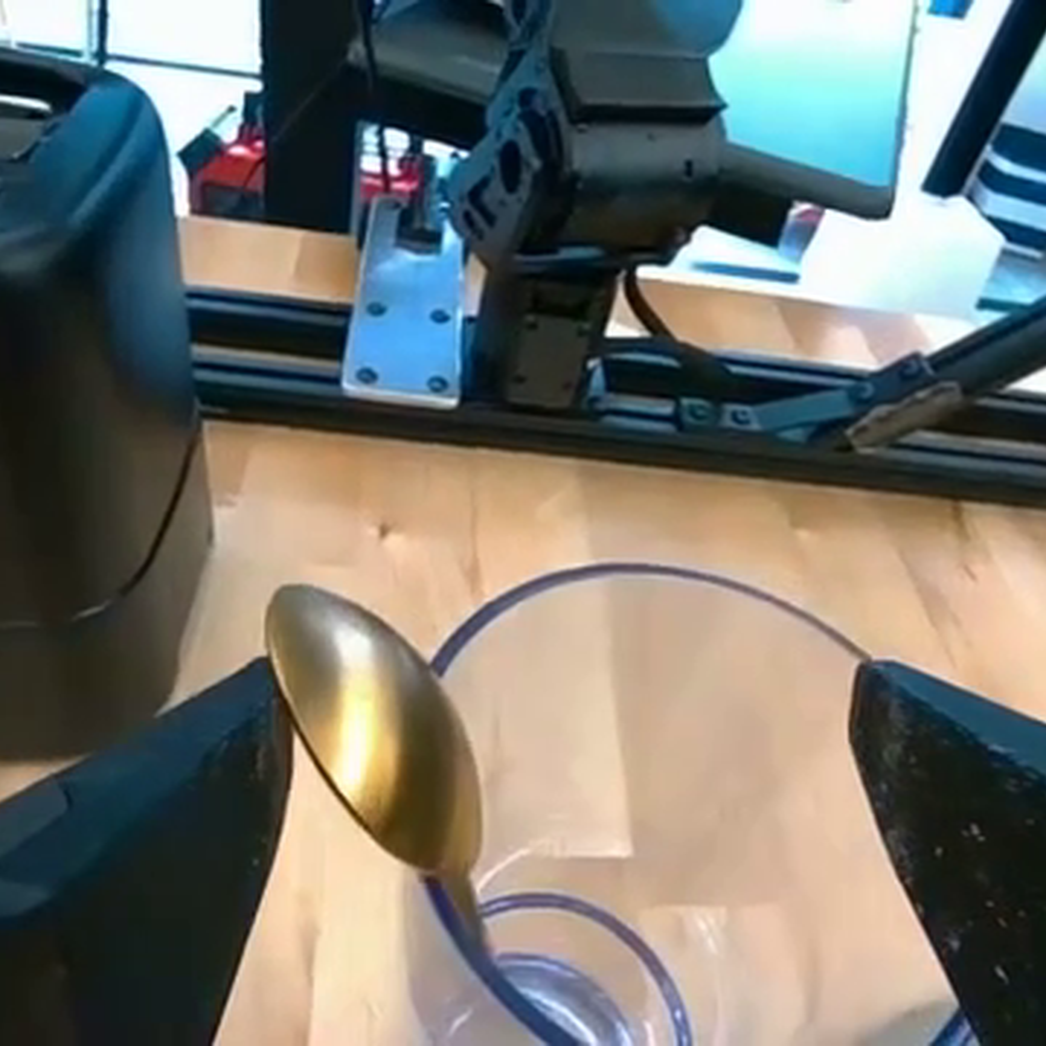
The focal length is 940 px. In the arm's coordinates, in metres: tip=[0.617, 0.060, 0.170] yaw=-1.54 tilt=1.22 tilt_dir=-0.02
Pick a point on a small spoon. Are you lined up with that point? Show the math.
Small spoon: at (376, 762)
Going straight down, the gripper lands: below the picture
Offset right in the picture ≈ -0.021 m
Offset up in the picture ≈ -0.009 m (measured parallel to the ground, though from here the point appears above the landing spot)
Picture right, in the arm's axes = (cos(yaw), sin(yaw)) = (cos(-1.54), sin(-1.54)) = (0.031, -1.000)
Picture up, in the arm's axes = (-sin(yaw), cos(yaw)) = (1.000, 0.031)
Move = offset right × picture right + offset up × picture up = -0.021 × (0.031, -1.000) + (-0.009) × (1.000, 0.031) = (-0.010, 0.021) m
Goal = tip + move = (0.617, 0.060) + (-0.010, 0.021) = (0.607, 0.081) m
Length of the move = √((-0.010)² + 0.021²) = 0.023 m
Lined up (within 0.02 m)? 0.023 ≥ 0.02, so no
